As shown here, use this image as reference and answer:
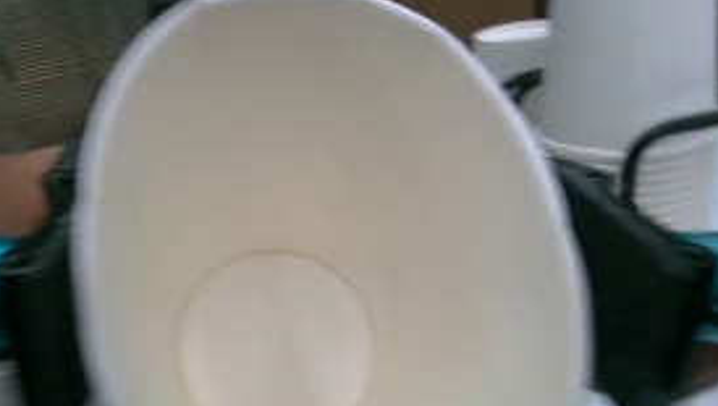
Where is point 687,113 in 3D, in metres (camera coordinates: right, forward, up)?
(0.122, 0.232, 0.033)

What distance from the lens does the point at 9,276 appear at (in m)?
0.073

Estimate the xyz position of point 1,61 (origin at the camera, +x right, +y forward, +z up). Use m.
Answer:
(-1.222, 1.818, 0.488)

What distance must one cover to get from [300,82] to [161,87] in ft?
0.092

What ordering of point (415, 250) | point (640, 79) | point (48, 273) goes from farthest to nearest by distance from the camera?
point (640, 79)
point (415, 250)
point (48, 273)

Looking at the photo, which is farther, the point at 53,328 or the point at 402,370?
the point at 402,370

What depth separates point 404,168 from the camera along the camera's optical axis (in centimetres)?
11.8

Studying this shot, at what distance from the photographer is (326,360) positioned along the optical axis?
137 mm

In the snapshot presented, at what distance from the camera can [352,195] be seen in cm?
13.0

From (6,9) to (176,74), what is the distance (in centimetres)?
213.3

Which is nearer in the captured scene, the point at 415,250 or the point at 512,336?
the point at 512,336

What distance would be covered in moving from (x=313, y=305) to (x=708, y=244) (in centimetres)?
8.2

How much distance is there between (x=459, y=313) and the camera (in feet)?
0.372

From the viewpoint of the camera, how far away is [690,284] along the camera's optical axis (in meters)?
0.087

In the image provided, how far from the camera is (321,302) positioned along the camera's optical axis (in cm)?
14.2

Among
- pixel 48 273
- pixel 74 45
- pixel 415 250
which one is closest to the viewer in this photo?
pixel 48 273

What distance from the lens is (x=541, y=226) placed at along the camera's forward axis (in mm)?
95

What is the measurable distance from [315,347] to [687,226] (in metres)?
0.202

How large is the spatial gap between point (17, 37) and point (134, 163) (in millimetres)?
2134

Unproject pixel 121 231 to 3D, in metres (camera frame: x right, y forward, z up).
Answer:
(-0.037, 0.086, -0.005)

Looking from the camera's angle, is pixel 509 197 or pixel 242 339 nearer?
pixel 509 197

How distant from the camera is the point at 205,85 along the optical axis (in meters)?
0.096

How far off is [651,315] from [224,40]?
0.261 feet
